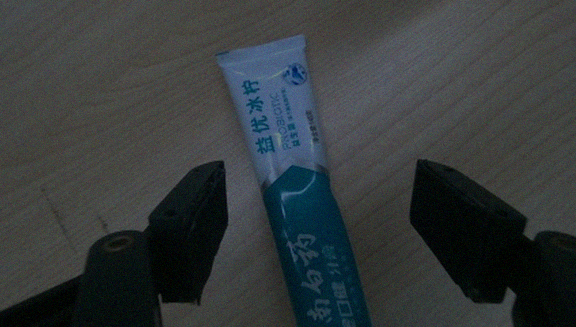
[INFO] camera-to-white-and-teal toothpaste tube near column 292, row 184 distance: 5.2 in
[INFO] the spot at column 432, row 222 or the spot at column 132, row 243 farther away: the spot at column 432, row 222
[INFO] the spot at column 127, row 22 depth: 6.6 in
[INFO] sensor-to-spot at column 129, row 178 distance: 6.3 in
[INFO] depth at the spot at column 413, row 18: 6.1 in
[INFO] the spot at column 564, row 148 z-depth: 5.6 in
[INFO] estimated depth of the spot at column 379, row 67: 6.1 in
